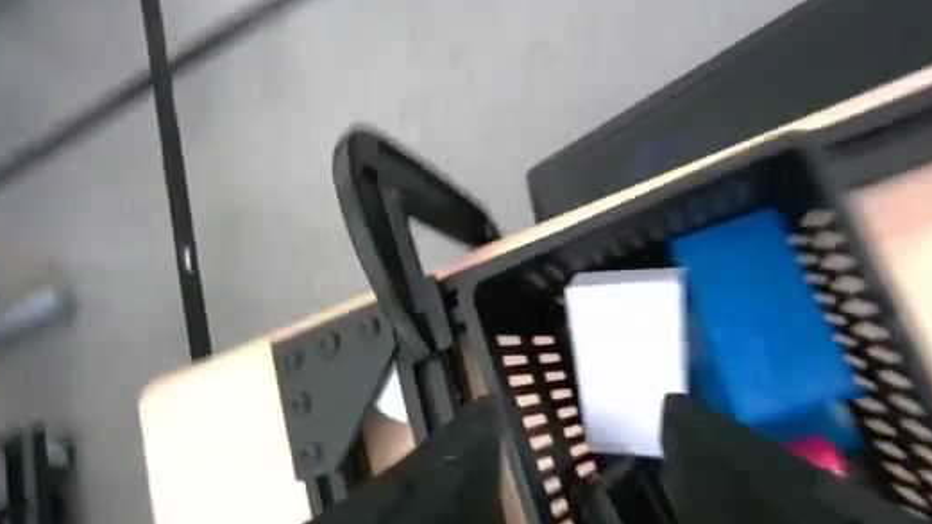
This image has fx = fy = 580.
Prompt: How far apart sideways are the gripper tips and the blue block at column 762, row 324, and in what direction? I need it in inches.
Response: right: 2.3

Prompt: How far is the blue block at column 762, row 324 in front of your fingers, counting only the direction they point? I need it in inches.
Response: 2.3

